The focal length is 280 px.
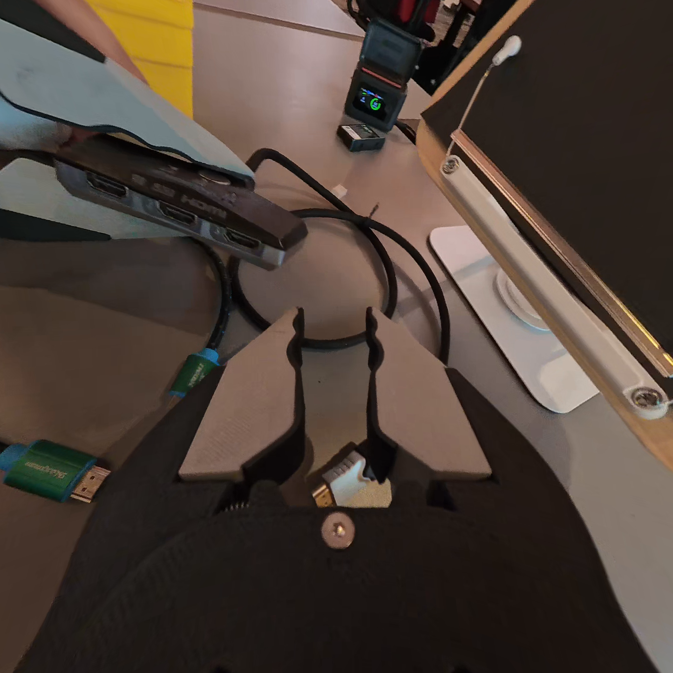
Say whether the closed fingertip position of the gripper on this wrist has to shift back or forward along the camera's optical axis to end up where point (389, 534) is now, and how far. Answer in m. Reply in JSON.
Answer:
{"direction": "back", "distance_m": 0.104}

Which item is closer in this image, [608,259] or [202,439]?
[202,439]

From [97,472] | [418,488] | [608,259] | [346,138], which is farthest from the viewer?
[346,138]

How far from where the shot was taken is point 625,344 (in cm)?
16.5

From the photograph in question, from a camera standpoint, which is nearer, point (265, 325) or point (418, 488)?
point (418, 488)

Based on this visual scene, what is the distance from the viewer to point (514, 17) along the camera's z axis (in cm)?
20.3

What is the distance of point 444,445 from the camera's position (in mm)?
69

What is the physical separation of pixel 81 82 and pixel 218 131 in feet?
0.72

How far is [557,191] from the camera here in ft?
0.61

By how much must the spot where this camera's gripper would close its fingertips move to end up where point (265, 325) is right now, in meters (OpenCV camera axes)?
(-0.050, 0.006, 0.047)

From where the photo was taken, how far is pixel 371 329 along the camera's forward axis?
125 mm

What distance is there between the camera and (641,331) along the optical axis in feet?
0.53

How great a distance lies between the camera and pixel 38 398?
0.479ft

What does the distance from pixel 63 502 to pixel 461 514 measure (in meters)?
0.17

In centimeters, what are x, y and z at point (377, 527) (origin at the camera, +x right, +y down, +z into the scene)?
(0.7, 3.4, 5.0)

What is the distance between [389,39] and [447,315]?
1.295 feet

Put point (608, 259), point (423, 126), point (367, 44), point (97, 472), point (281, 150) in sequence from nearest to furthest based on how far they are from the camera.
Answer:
point (97, 472) → point (608, 259) → point (423, 126) → point (281, 150) → point (367, 44)

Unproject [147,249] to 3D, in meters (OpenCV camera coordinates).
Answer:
(-0.138, -0.064, 0.206)

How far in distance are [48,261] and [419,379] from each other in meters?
0.24

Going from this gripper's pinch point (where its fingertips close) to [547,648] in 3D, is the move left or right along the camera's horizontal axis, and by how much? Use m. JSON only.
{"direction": "right", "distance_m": 0.029}

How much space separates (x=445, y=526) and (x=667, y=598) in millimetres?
299

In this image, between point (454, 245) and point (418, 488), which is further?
point (454, 245)

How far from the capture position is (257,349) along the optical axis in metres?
0.10

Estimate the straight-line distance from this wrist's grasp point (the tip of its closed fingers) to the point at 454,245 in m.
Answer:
0.23

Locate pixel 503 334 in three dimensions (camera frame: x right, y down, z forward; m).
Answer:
(0.163, -0.002, 0.274)

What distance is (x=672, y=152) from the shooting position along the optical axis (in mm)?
158

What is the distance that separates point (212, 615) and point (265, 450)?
29 millimetres
